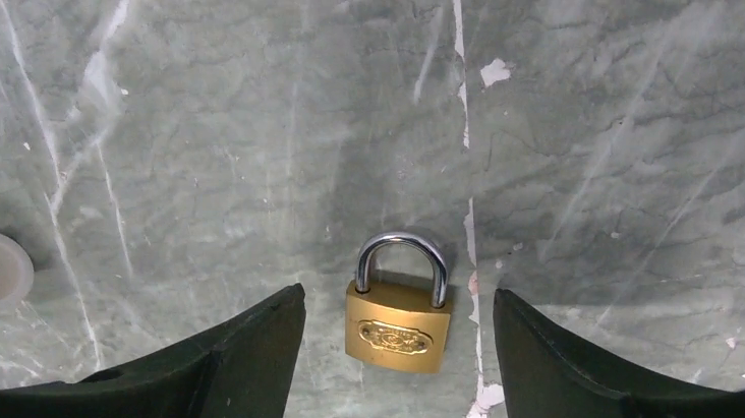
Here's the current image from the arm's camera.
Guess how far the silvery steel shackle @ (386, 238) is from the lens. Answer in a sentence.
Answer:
The camera depth at the silvery steel shackle @ (386, 238) is 14.7 centimeters.
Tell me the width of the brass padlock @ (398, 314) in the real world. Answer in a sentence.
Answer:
The breadth of the brass padlock @ (398, 314) is about 3.7 centimeters.
